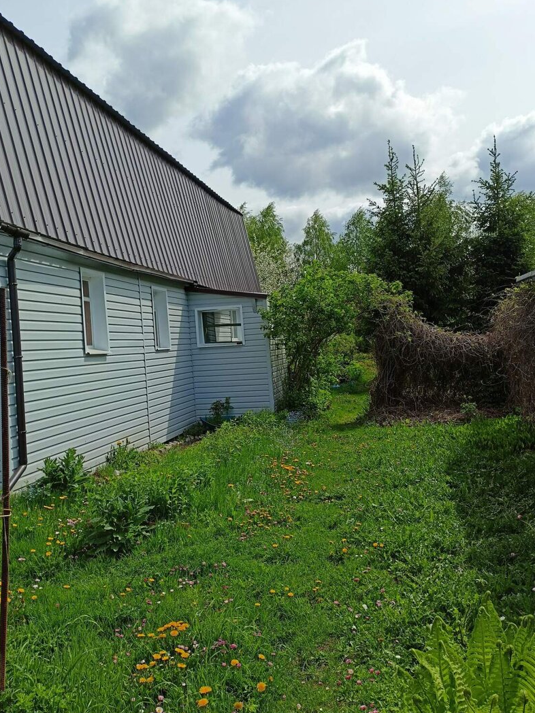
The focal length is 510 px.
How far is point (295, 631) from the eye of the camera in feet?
11.1

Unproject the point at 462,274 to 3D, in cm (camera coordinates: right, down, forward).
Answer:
(596, -252, 1540)

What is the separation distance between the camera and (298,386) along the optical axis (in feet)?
41.9

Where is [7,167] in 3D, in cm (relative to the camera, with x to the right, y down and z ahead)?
(-347, -253, 664)

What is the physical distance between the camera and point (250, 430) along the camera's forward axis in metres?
9.51

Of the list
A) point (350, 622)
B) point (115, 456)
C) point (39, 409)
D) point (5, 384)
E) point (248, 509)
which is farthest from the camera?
point (115, 456)

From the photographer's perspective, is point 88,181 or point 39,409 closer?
point 39,409

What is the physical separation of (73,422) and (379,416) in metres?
6.15

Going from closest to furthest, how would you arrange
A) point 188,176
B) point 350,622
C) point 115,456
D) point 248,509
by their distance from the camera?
point 350,622, point 248,509, point 115,456, point 188,176

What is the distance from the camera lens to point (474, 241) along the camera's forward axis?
15359 millimetres

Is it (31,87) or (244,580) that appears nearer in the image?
(244,580)

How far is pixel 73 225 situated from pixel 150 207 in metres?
3.70

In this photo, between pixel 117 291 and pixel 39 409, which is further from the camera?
pixel 117 291

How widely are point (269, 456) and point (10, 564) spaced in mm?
4132

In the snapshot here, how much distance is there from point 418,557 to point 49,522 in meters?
3.76

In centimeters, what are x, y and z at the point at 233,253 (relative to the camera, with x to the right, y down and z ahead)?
(-109, -336, 1631)

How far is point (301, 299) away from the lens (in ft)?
38.2

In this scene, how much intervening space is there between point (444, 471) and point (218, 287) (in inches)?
346

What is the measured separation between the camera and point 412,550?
4367 millimetres

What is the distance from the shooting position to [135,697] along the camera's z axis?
2669 mm

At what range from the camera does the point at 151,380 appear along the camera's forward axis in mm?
10377

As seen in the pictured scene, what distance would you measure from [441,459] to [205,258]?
29.5ft

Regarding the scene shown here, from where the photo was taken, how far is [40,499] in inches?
245
